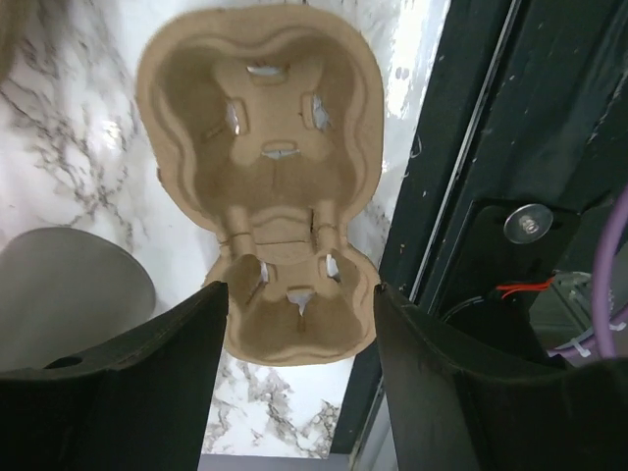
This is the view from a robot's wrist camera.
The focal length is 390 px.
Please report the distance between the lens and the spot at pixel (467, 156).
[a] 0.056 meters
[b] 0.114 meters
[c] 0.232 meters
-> c
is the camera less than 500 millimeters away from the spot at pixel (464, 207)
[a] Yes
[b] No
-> a
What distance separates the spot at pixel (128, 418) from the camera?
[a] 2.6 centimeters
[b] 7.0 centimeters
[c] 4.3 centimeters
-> b
